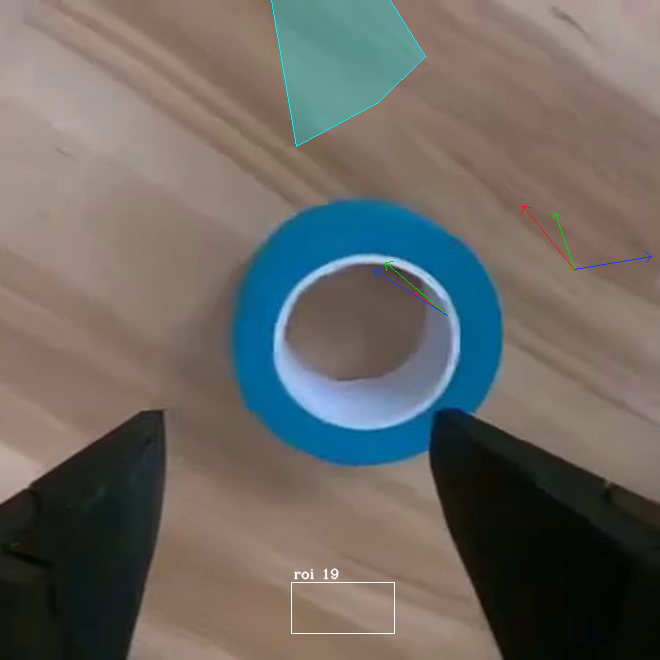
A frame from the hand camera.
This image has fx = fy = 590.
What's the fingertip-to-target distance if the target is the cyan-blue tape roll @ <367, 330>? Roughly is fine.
around 0.06 m

